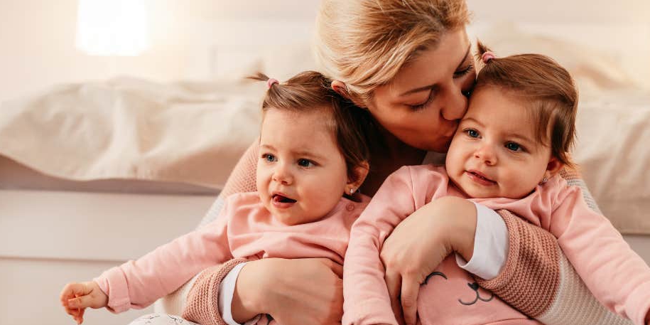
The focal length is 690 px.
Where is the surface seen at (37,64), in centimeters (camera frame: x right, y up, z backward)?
(-146, 50, -354)

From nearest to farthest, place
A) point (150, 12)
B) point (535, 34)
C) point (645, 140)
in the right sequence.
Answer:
point (645, 140)
point (535, 34)
point (150, 12)

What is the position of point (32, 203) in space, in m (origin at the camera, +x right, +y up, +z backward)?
(-0.60, -0.08, -1.42)

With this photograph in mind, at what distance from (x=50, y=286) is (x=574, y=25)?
278 centimetres

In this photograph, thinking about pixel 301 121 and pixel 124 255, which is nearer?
pixel 301 121

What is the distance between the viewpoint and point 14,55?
353 cm

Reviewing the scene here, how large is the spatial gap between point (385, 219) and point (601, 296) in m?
0.28

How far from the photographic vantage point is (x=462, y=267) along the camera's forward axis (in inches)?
33.0

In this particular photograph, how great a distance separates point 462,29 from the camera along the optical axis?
914 millimetres

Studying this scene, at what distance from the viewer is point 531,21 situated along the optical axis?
342 centimetres

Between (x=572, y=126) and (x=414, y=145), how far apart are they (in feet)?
0.72

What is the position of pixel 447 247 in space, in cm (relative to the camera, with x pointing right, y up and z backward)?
(15, -10, -83)

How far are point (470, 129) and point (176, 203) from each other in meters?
0.71

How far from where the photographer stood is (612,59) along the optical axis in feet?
10.7

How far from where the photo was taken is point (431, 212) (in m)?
0.85

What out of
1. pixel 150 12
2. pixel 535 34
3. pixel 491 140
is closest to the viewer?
pixel 491 140

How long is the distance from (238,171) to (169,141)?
39 centimetres

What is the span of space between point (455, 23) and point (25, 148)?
933 mm

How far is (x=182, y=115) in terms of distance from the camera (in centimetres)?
153

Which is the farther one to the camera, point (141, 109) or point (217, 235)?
point (141, 109)

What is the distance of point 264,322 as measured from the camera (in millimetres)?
883

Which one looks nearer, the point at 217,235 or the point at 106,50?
the point at 217,235

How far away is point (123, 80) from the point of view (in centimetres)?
213
